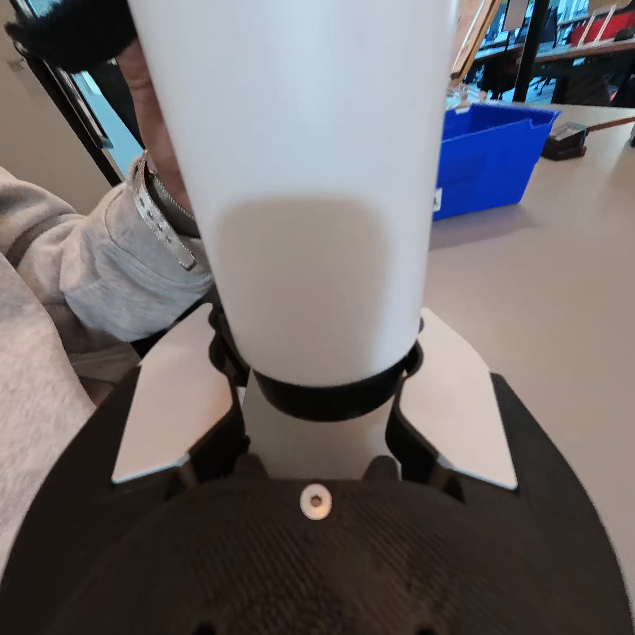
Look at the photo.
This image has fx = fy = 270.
1. Find the real distance, not the image one, between the blue bin at (487, 161) and the black cap at (326, 398).
A) 25.5 in
B) 15.1 in
C) 8.9 in
D) 43.1 in
B
2. Report the depth value at the grey sleeve at (103, 257).
A) 8.8 in
B) 5.3 in
C) 3.2 in
D) 14.5 in
A
3. Which is more close to camera, the blue bin at (487, 161) or the black cap at (326, 398)?
A) the black cap
B) the blue bin
A
